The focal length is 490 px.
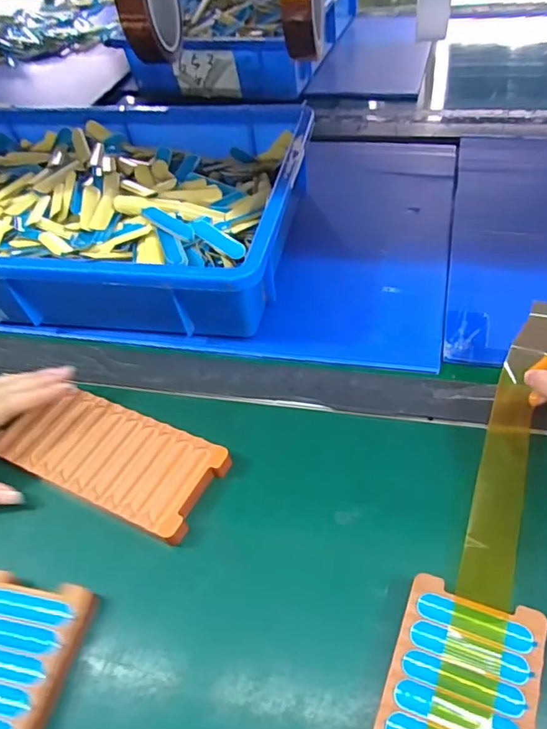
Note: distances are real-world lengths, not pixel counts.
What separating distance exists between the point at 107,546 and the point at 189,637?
88 millimetres

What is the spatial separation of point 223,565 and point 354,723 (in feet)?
0.39

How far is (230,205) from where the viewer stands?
1.580 ft

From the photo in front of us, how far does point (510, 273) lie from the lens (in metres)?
0.47

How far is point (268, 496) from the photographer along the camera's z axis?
1.106ft

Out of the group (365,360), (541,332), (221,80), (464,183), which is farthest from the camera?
(221,80)

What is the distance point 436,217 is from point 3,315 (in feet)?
1.45

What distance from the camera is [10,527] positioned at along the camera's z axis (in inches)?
13.98

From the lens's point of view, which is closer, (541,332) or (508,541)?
(508,541)

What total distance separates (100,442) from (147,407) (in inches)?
1.67

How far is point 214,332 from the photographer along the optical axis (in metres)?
0.44

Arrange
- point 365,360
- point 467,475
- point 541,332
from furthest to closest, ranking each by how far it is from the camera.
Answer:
point 365,360, point 541,332, point 467,475

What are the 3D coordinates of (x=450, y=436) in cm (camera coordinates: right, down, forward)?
(12.6, 5.2, 33.6)

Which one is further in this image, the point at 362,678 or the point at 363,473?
the point at 363,473

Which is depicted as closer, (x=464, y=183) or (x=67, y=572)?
(x=67, y=572)

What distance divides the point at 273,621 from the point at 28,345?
0.34m

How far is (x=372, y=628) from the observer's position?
0.27 metres

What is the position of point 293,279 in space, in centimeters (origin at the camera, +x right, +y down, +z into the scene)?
(2.1, -7.9, 49.0)

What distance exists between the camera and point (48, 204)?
509 millimetres

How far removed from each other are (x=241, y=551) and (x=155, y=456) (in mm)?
95

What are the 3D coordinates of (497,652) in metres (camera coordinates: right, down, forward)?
(0.120, 0.154, 0.238)

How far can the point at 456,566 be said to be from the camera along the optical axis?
0.908ft

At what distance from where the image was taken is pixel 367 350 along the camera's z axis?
424 millimetres
